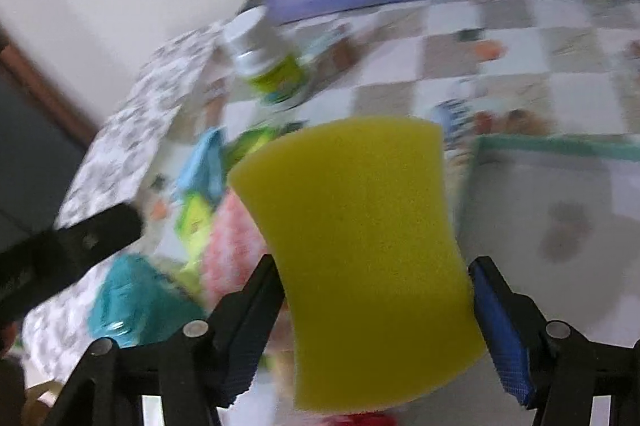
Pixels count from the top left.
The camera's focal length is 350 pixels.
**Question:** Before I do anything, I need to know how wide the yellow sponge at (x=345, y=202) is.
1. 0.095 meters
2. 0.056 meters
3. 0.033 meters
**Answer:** 2

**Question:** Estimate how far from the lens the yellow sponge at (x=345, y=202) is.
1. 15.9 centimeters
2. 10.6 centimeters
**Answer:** 2

